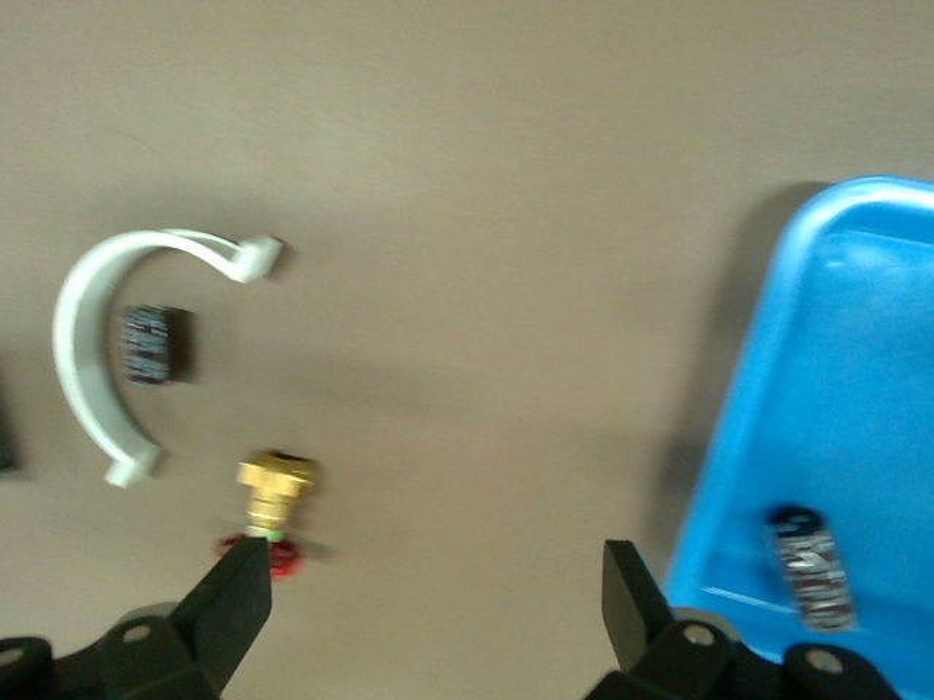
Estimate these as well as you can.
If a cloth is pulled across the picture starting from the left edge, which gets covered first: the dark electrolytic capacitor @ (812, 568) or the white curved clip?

the white curved clip

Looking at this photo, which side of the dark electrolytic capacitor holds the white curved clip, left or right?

left

